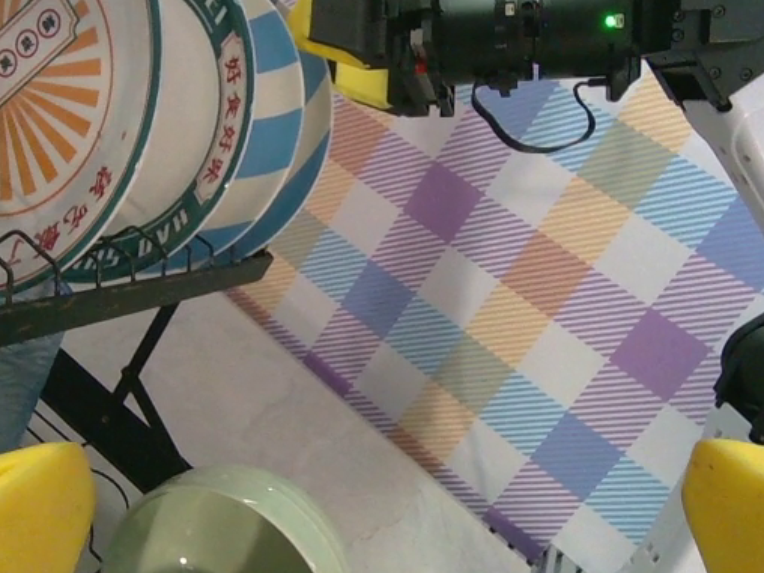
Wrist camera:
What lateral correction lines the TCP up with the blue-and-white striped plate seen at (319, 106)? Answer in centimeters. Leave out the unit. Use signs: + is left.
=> 4.0
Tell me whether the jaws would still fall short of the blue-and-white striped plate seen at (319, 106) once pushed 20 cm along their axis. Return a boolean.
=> True
